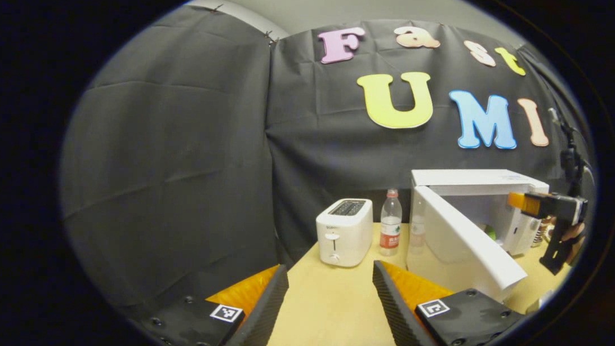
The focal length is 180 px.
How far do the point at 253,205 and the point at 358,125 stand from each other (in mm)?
621

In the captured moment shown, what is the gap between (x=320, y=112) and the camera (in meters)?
0.823

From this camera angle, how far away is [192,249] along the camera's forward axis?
50.4cm

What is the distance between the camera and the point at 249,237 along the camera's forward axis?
73.0cm

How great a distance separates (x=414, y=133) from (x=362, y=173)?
316 millimetres

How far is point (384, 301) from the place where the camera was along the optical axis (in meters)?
0.080

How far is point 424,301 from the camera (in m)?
0.057

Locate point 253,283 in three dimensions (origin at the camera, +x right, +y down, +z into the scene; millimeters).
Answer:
(-40, 84, 97)

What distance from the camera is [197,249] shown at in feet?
1.707

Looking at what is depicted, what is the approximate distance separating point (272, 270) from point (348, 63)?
3.364ft

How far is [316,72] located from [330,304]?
3.629 feet

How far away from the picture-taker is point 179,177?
514mm

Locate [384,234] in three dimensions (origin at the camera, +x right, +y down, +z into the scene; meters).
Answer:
(0.238, 0.218, 0.495)

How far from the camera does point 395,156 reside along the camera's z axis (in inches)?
27.88

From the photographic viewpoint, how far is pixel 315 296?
35.5 cm

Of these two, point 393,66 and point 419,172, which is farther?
point 393,66

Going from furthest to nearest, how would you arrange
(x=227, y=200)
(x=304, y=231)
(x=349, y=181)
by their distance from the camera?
1. (x=304, y=231)
2. (x=349, y=181)
3. (x=227, y=200)

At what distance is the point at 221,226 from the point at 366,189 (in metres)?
0.642

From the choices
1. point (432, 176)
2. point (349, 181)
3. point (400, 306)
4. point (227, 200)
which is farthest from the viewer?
point (349, 181)

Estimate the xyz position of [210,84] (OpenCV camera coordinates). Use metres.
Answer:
(-0.431, -0.439, 0.616)

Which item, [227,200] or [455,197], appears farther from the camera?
[227,200]

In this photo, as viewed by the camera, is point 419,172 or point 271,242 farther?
point 271,242

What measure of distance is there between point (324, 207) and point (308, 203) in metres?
0.082
